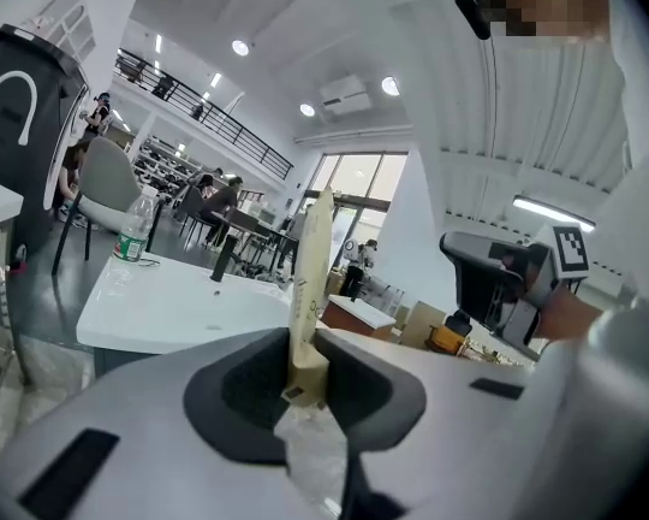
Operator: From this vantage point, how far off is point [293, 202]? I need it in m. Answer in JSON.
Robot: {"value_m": 6.2}
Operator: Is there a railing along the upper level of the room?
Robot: Yes, a railing runs along the upper level.
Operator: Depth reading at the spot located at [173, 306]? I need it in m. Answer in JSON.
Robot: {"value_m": 0.3}
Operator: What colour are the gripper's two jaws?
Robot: The gripper's jaws are black.
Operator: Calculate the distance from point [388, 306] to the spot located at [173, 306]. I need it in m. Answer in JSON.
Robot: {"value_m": 3.6}
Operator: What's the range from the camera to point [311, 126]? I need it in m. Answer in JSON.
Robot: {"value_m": 5.6}
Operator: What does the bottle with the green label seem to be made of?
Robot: Clear plastic
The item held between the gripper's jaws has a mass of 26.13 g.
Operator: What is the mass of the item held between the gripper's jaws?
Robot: The held item has a mass of 26.13 g.
